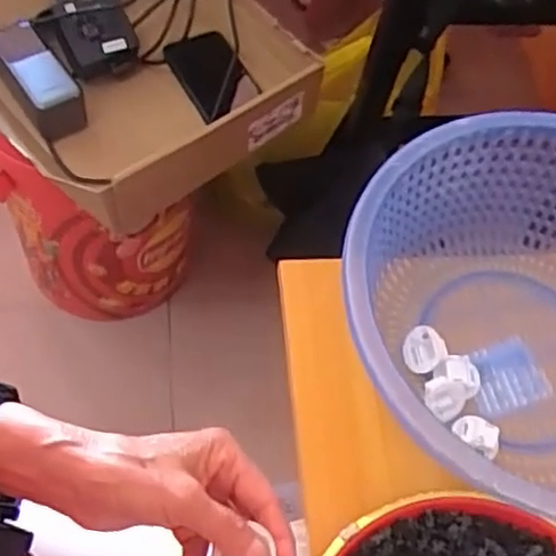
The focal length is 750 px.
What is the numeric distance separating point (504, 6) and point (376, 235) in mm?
370

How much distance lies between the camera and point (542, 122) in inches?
21.33

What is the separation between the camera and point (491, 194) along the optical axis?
585mm

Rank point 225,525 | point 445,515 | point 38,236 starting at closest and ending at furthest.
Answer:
point 225,525
point 445,515
point 38,236

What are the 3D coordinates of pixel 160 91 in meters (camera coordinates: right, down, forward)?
(-0.132, -0.210, 0.842)

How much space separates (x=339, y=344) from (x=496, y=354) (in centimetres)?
11.5

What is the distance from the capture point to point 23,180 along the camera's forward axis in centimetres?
79.8

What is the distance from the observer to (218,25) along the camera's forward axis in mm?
857

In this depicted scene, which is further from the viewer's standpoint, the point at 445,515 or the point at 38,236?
the point at 38,236

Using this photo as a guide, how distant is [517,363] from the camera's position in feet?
1.847

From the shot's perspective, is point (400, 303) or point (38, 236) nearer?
point (400, 303)

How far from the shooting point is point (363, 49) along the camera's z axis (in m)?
0.970

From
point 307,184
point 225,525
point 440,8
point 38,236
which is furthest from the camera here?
point 307,184

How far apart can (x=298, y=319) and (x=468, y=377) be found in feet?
0.430

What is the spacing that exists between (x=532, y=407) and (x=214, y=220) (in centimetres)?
62.1

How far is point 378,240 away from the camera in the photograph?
0.520m

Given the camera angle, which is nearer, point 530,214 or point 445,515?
point 445,515

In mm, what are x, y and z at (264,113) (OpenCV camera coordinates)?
(-14, -165, 753)

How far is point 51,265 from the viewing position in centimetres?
95.0

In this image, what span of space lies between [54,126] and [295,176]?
0.355m

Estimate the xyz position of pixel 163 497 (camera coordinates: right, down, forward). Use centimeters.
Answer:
(-5.6, 10.7, 36.8)

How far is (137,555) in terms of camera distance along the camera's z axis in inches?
20.27
